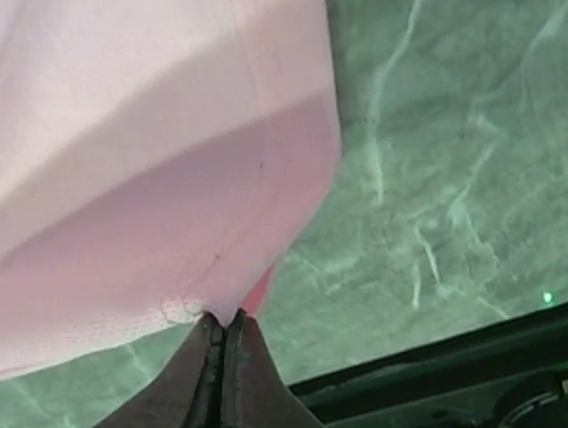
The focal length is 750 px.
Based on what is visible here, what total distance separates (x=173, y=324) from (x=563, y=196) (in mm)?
122

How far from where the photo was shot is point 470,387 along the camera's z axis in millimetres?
273

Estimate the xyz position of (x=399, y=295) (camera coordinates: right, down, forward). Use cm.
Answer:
(3.7, 2.6, 23.9)

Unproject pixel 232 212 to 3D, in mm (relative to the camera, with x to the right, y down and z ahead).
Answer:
(-13, 0, 194)

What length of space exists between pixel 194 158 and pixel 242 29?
0.123 feet

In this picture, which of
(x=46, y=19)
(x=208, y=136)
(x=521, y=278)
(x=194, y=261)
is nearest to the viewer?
(x=46, y=19)

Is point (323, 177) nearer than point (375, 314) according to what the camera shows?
Yes

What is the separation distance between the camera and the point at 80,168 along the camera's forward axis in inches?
7.24

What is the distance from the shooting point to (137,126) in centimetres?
17.4

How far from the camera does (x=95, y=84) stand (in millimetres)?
165

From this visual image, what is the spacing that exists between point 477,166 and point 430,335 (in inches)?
3.32

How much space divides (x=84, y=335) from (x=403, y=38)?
13.7 cm

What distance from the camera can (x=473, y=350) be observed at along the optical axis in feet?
0.879

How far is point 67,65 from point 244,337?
7.4 centimetres

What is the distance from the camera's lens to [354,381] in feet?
0.928

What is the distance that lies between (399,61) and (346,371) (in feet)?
0.469

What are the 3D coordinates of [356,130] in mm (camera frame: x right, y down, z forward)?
(17, -20, 183)

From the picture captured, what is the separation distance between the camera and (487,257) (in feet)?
0.738

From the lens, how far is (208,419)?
0.093 metres

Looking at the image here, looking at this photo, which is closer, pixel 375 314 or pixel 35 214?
pixel 35 214

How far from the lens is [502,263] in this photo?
0.748 feet

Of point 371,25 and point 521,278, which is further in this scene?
point 521,278

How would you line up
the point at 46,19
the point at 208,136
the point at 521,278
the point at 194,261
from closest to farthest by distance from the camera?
the point at 46,19
the point at 208,136
the point at 194,261
the point at 521,278
